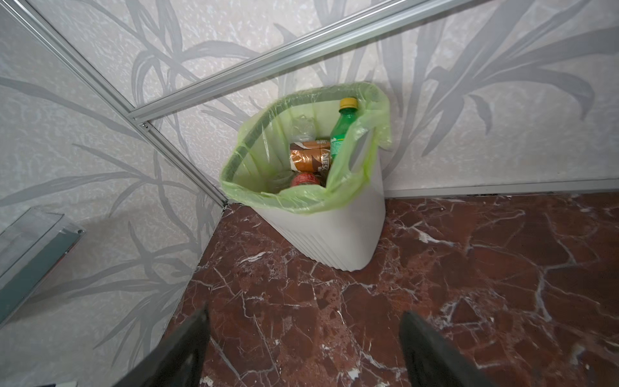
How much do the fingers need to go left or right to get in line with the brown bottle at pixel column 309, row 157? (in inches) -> 0.8 in to the right
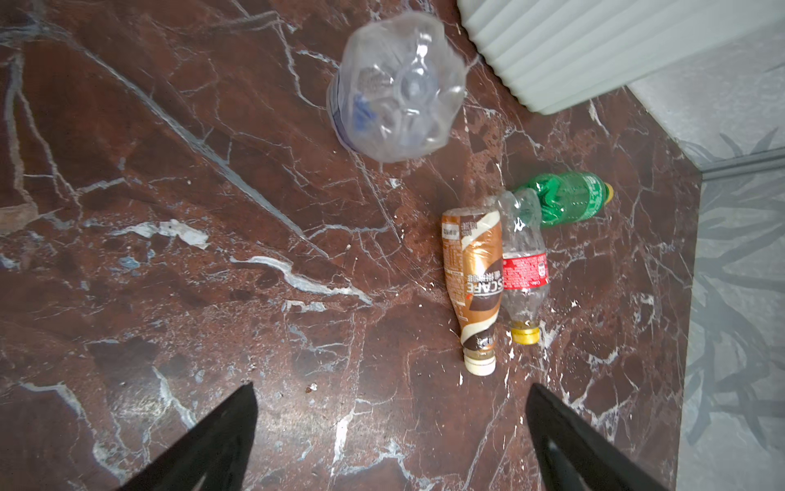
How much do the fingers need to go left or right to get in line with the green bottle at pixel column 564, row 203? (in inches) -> 8.0 in to the right
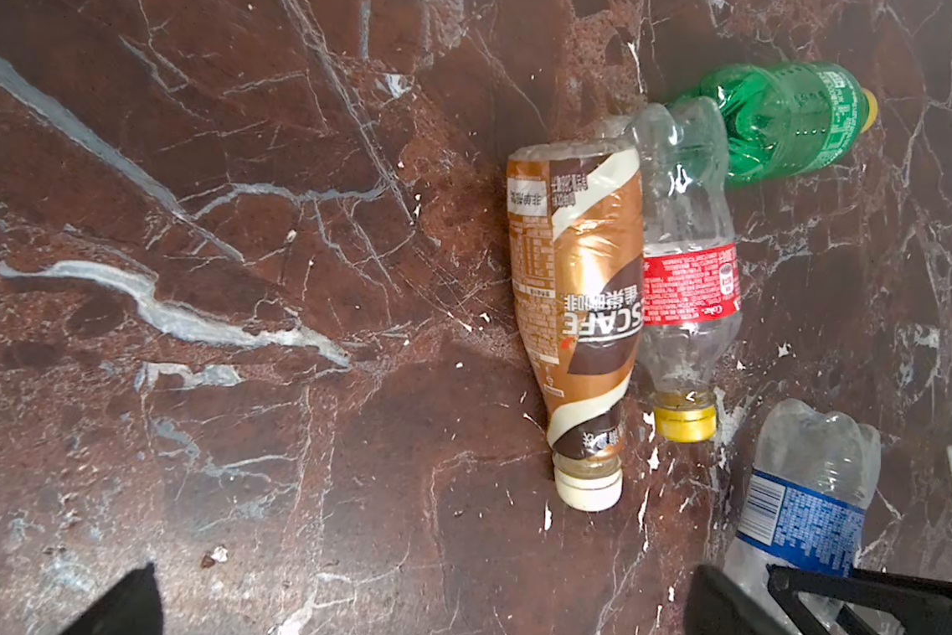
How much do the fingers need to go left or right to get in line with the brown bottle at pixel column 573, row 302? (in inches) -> 2.6 in to the right
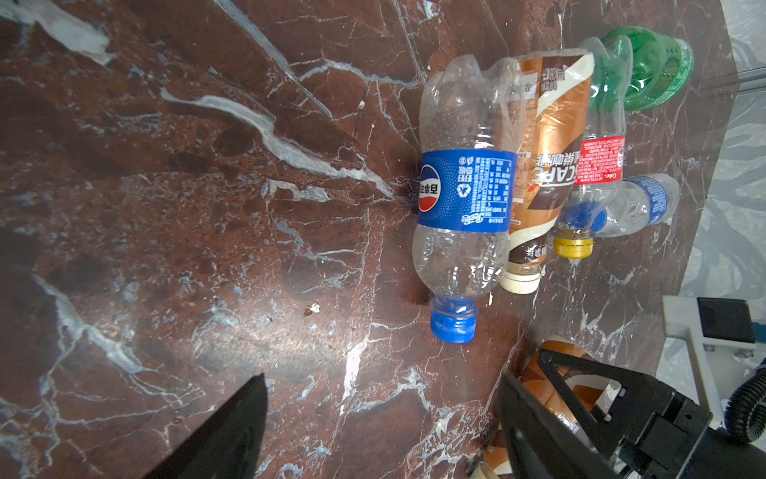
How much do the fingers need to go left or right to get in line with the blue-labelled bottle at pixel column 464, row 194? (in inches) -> 1.8 in to the right
